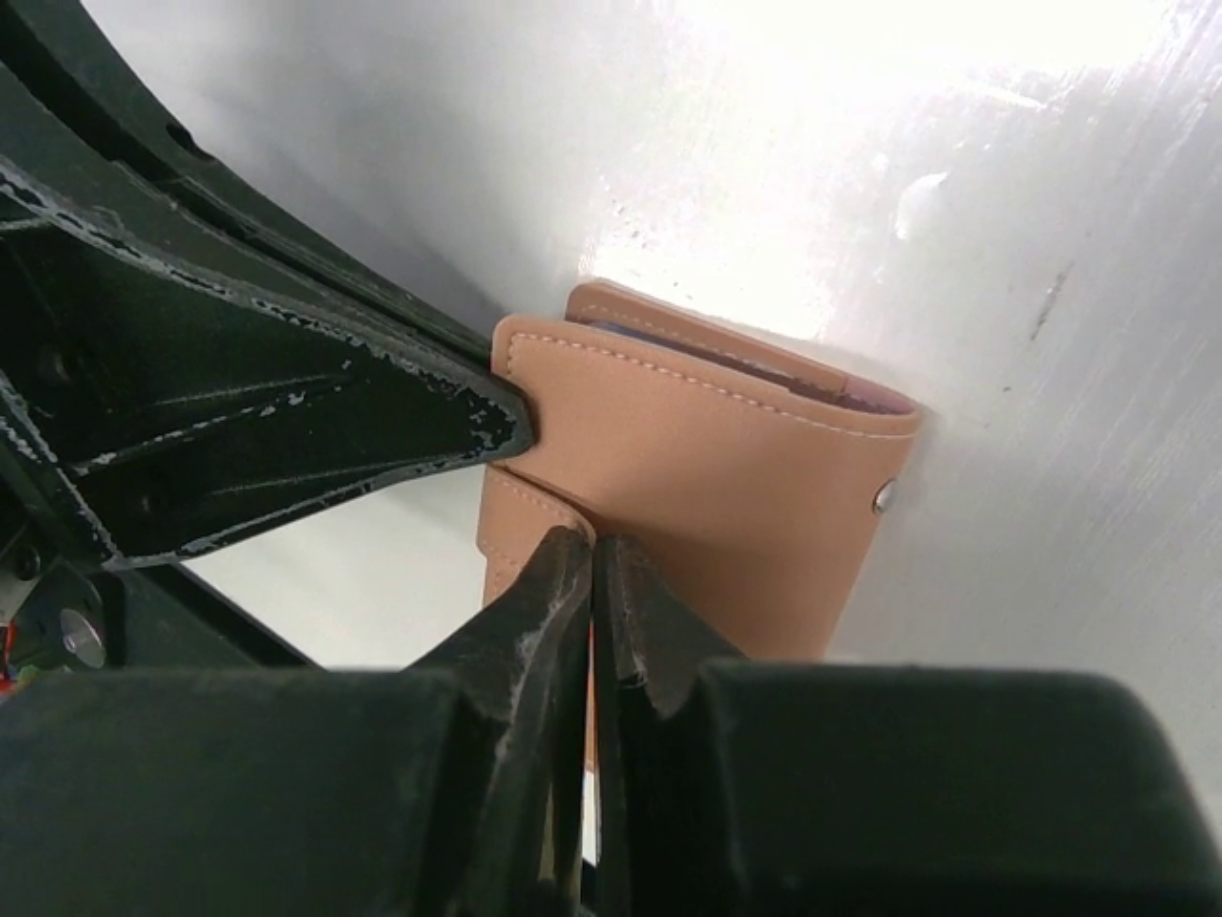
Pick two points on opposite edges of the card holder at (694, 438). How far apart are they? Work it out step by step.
Actual size ≈ 6.7 cm
Opposite edges: (539, 439), (877, 512)
Size in pixels = √((877 - 539)² + (512 - 439)²) = 346 px
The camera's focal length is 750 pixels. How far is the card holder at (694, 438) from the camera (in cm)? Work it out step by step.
Depth = focal length · actual size / size in pixels = 750 · 6.7 / 346 = 14.5 cm
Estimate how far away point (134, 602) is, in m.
0.306
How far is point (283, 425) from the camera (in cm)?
14.1
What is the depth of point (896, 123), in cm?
12.0
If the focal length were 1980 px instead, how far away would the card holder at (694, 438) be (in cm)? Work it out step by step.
Depth = focal length · actual size / size in pixels = 1980 · 6.7 / 346 = 38.3 cm
